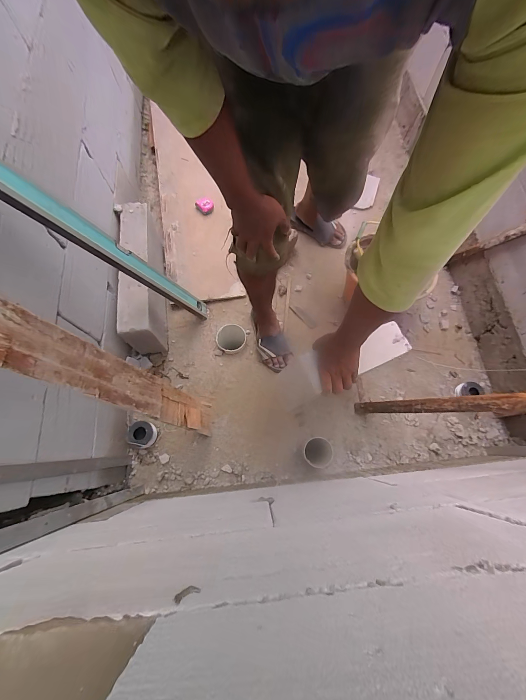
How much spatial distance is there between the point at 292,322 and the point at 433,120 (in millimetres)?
905

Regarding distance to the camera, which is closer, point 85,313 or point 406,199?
point 406,199

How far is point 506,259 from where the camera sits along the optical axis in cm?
97.3

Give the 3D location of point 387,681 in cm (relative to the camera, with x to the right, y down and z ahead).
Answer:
(5.6, 14.9, 12.7)

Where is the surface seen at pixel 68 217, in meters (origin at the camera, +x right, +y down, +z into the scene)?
(-0.401, -0.273, 0.581)

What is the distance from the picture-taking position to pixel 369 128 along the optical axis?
609mm

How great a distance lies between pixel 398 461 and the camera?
38.29 inches

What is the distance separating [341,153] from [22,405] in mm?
861

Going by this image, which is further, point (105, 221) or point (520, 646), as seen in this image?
point (105, 221)

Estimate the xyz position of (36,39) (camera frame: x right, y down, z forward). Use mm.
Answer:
(-577, -792, 717)

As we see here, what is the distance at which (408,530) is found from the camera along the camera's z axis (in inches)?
12.94

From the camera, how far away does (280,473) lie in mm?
955

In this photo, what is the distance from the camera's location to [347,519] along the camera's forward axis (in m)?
0.402

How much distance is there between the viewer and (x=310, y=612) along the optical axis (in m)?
0.186

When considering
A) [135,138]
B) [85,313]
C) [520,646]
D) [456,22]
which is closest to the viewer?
[520,646]

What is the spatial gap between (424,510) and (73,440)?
75.4cm

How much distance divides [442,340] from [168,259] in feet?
3.903

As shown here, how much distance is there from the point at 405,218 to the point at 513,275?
95.3cm

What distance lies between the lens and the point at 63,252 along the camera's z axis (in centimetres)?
73.5

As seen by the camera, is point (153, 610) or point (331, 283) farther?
point (331, 283)

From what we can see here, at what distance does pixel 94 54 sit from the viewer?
1060 mm

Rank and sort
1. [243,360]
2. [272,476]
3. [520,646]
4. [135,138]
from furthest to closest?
[135,138]
[243,360]
[272,476]
[520,646]

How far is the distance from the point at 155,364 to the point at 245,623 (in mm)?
999
